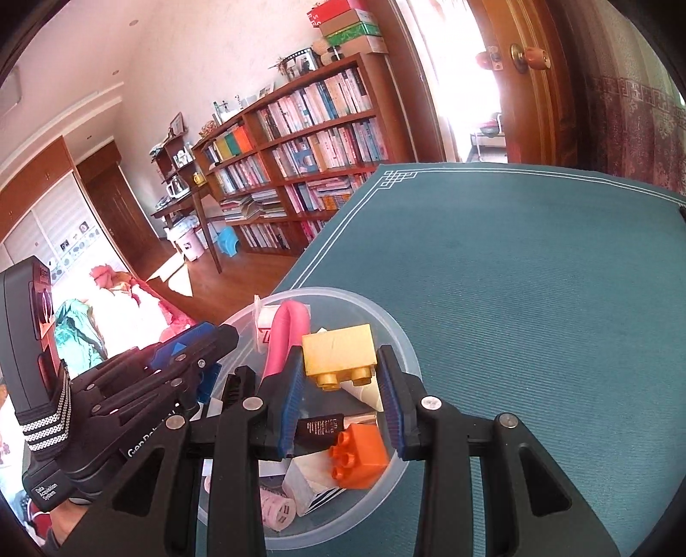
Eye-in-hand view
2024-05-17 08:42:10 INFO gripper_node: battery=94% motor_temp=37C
- What is the distance between the camera and the point at (358, 151) (cm)? Number only.
= 114.0
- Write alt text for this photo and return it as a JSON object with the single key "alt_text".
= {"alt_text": "A black gripper holds a yellow toy block above a clear round container of small items on a teal surface, with a bookcase in the room behind."}
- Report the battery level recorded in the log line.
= The battery level recorded is 94%.
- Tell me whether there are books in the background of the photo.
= Yes, there are many books in the background.
- In this picture, how far from the camera is the green table at pixel (535, 300) (cm)? Number only.
= 18.4
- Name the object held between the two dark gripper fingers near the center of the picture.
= It is a yellow toy building block with round studs.
- From the viewpoint of this shot, is the point at (416, 327) under 10 cm away?
= no
